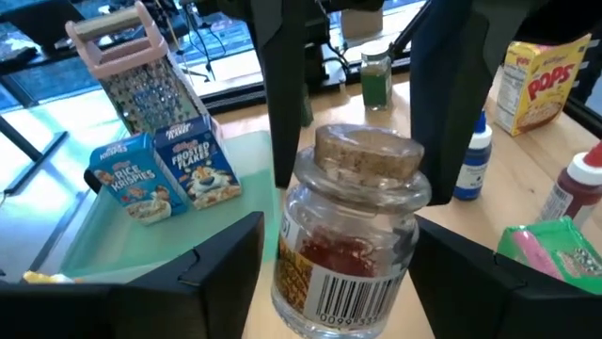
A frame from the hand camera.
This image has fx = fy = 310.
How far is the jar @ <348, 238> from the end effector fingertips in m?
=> 0.035
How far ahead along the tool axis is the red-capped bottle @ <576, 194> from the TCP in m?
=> 0.150
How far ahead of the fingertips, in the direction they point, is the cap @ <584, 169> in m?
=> 0.147
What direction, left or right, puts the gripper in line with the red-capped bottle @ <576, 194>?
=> right
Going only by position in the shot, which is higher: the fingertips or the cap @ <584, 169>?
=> the cap @ <584, 169>
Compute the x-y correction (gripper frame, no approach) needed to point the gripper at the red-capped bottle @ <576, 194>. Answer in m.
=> right 0.232 and down 0.055
